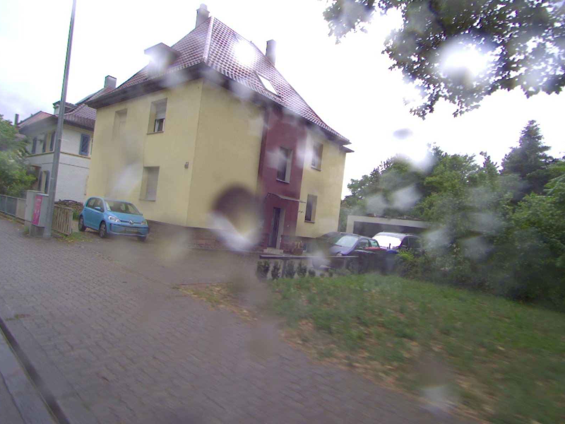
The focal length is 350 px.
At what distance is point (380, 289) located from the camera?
785 cm

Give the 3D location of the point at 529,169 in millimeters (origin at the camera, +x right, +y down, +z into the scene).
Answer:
(24076, -3982, 34242)

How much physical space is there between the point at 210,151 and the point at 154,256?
19.0 ft

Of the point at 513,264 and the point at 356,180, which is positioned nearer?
the point at 513,264

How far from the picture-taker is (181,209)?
14.1 metres

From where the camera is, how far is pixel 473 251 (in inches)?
419

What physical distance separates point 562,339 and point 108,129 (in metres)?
20.6

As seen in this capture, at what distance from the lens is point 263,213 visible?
16.6 meters

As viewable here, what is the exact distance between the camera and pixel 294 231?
18603 mm

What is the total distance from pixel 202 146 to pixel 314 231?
8.98 metres

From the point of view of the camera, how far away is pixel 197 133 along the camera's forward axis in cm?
1392

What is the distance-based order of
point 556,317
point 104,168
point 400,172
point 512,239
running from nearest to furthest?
point 556,317 < point 512,239 < point 104,168 < point 400,172

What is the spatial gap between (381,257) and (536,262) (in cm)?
438

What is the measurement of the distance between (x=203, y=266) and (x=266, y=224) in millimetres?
7502

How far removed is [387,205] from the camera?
42.2 m

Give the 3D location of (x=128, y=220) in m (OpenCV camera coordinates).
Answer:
(-5.77, 0.31, 12.97)

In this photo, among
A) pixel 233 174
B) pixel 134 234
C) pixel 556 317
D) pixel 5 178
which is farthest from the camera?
pixel 5 178

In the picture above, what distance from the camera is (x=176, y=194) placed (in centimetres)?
1444

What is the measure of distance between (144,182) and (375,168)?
52.1 metres

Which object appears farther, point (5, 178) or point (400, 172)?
point (400, 172)

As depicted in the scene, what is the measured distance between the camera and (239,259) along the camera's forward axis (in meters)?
12.3

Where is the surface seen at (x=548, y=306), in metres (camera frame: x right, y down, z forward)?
(7.20, 2.45, 9.43)

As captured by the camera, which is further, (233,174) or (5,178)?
(5,178)
